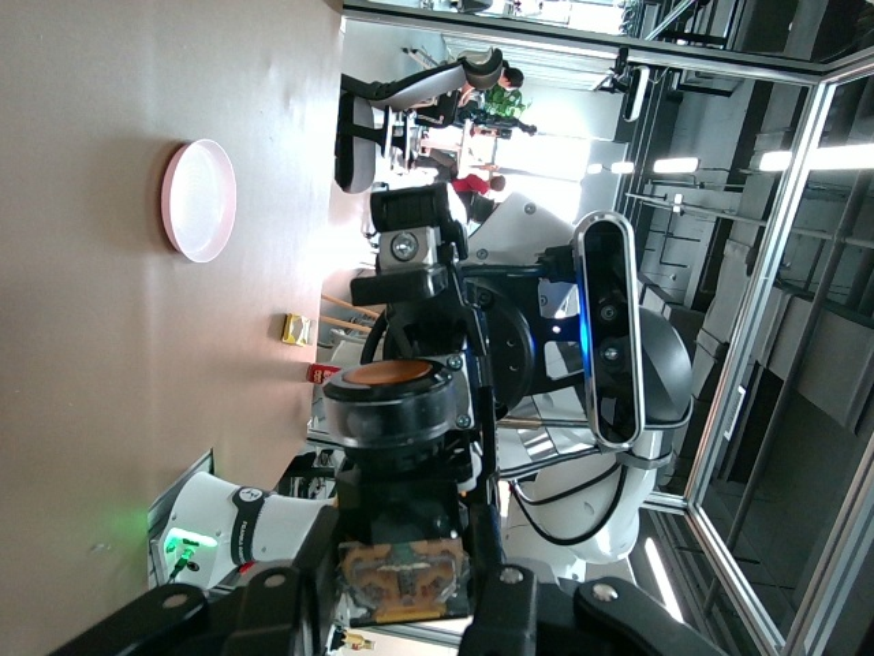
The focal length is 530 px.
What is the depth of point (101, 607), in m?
0.74
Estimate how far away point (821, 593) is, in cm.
88.9
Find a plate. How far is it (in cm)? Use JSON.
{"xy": [198, 192], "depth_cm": 79.9}
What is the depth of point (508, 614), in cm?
10.1
